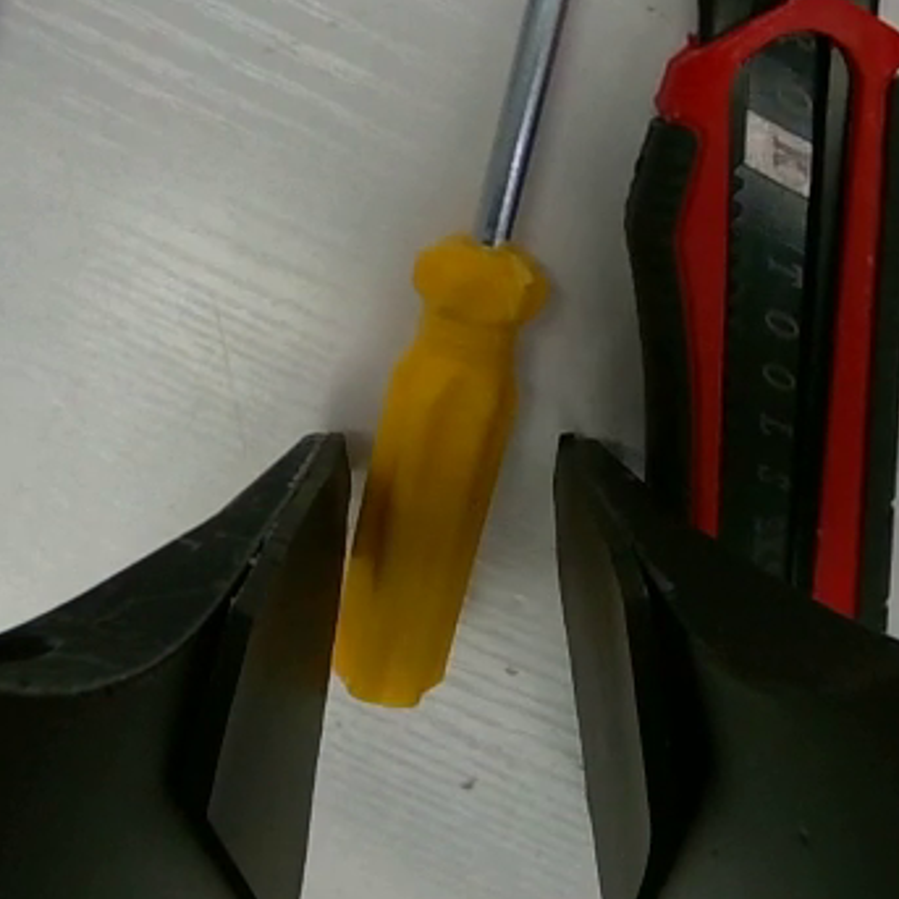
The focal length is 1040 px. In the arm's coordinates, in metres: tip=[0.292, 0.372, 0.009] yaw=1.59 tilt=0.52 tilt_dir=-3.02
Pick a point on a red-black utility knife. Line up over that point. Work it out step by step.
Red-black utility knife: pixel (766, 213)
Spot straight below the gripper: (447, 460)
Error right in the picture ≈ 0.039 m
Error up in the picture ≈ 0.039 m
Picture right, in the arm's axes = (cos(yaw), sin(yaw)) = (cos(1.59), sin(1.59)) = (-0.019, 1.000)
Picture up, in the arm's axes = (-sin(yaw), cos(yaw)) = (-1.000, -0.019)
Move = error right · picture right + error up · picture up = 0.039 · (-0.019, 1.000) + 0.039 · (-1.000, -0.019) = (-0.040, 0.038) m
Target = tip + move = (0.292, 0.372) + (-0.040, 0.038) = (0.252, 0.410) m
Distance to move = √((-0.040)² + 0.038²) = 0.055 m
Lined up already (within 0.02 m)? 0.055 ≥ 0.02, so no
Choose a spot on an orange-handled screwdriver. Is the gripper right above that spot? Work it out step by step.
Orange-handled screwdriver: pixel (446, 418)
Spot straight below the gripper: (447, 460)
Error right in the picture ≈ 0.000 m
Error up in the picture ≈ 0.012 m
Picture right, in the arm's axes = (cos(yaw), sin(yaw)) = (cos(1.59), sin(1.59)) = (-0.019, 1.000)
Picture up, in the arm's axes = (-sin(yaw), cos(yaw)) = (-1.000, -0.019)
Move = error right · picture right + error up · picture up = 0.000 · (-0.019, 1.000) + 0.012 · (-1.000, -0.019) = (-0.012, 0.000) m
Target = tip + move = (0.292, 0.372) + (-0.012, 0.000) = (0.280, 0.372) m
Distance to move = √((-0.012)² + 0.000²) = 0.012 m
Lined up (within 0.02 m)? 0.012 < 0.02, so yes
